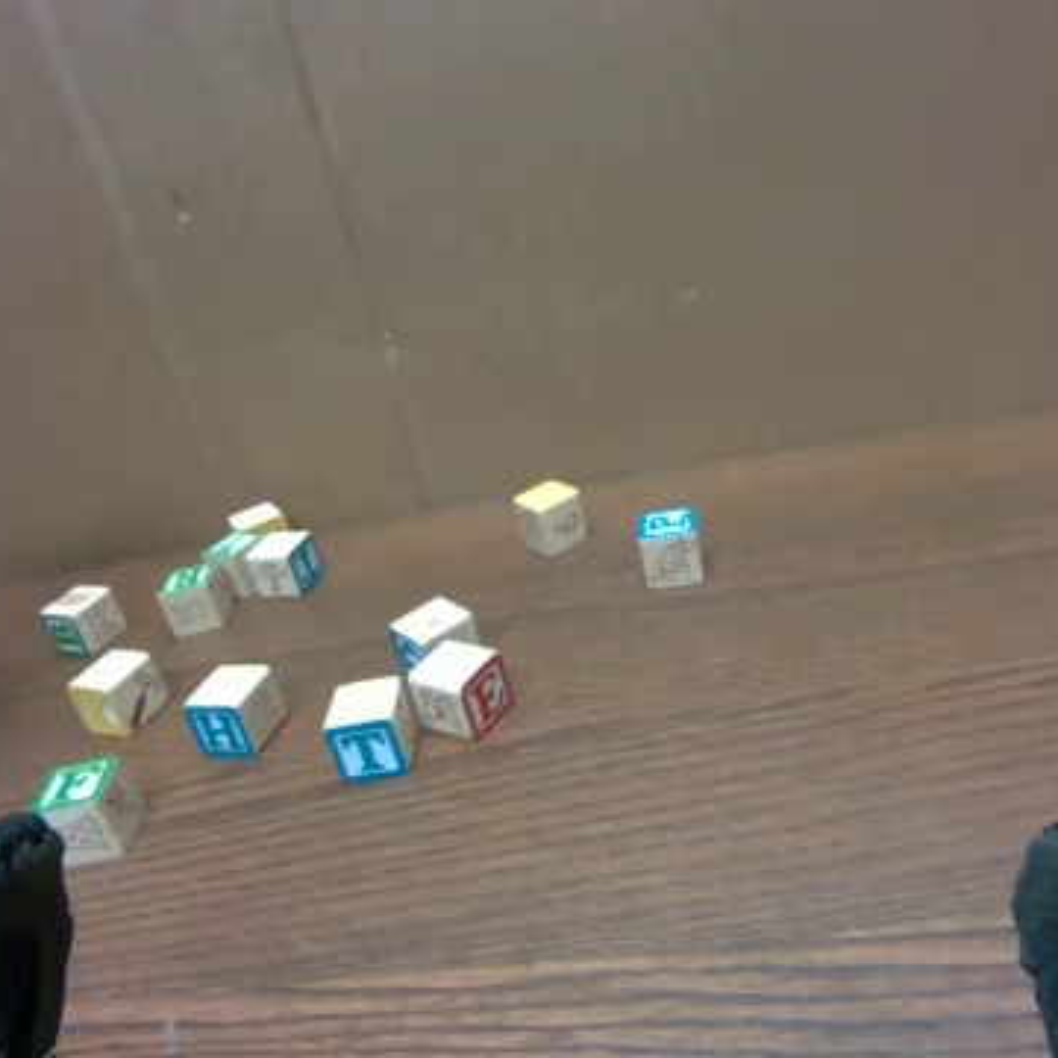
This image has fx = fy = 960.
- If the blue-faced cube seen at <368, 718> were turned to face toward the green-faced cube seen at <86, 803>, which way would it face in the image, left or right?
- left
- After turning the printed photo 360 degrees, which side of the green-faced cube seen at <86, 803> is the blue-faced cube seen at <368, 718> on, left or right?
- right
